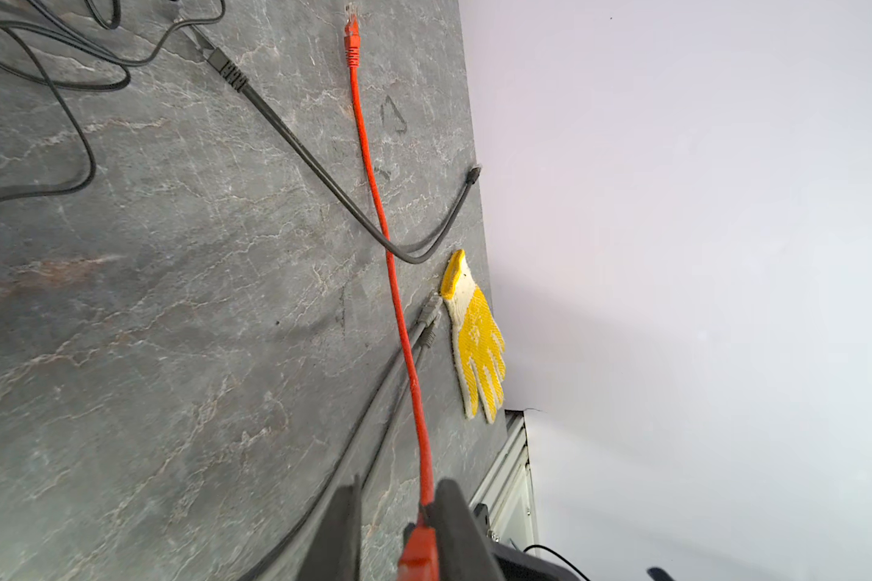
Input: please estimate depth for the yellow glove
Measure in m.
Output: 0.525 m
Input: What lateral offset do the fingertips have to make up to be aligned with the yellow glove (m)?
Output: 0.121 m right
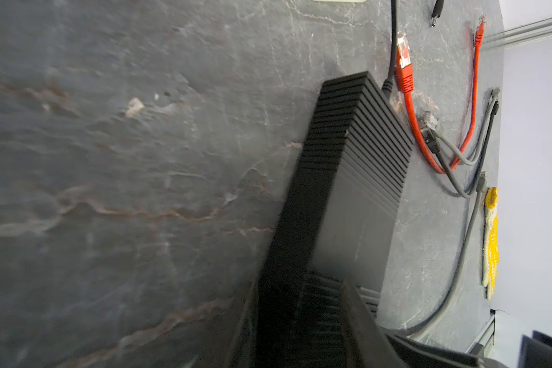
Input: please estimate depth for the black lead at (394,26)
Measure in m.
Output: 0.183 m
Input: What lateral offset do the fingertips have to make up to be aligned with the black lead at (394,26) (m)?
Output: 0.080 m right
